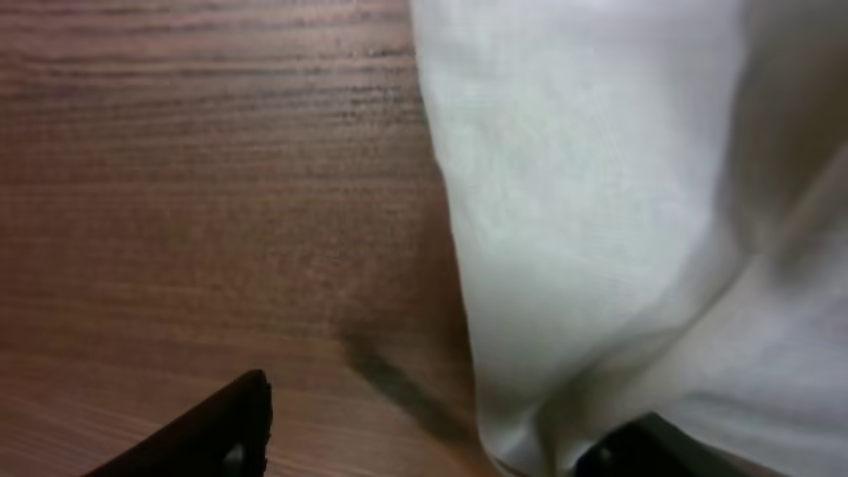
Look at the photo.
I'm teleoperating. How do I nudge the gripper in its own frame to get to the white cloth @ x=637, y=117?
A: right: 3.7 centimetres, down: 5.9 centimetres and forward: 0.3 centimetres
B: left: 3.7 centimetres, up: 5.9 centimetres and forward: 0.3 centimetres
C: left: 3.7 centimetres, down: 5.9 centimetres and forward: 0.3 centimetres
D: right: 3.7 centimetres, up: 5.9 centimetres and forward: 0.3 centimetres
Answer: D
